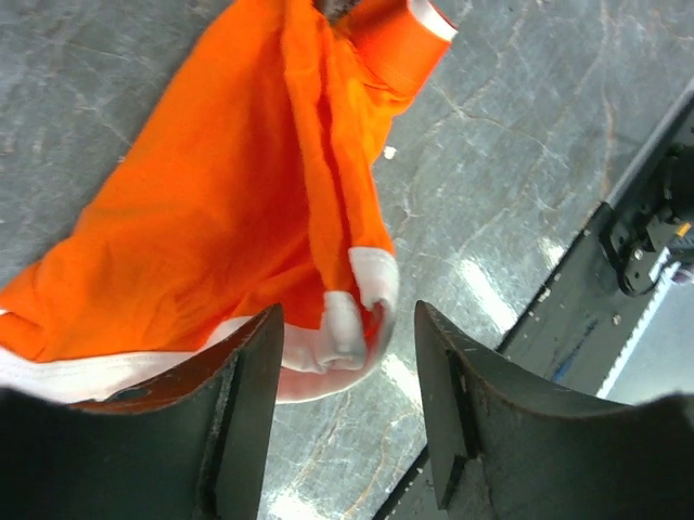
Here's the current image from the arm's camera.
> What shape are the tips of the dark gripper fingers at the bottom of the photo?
They taper to narrow, pointed tips.
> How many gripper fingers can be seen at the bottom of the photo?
There are two gripper fingers.
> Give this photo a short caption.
Orange and white fabric below a gripper
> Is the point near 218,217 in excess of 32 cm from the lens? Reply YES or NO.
NO
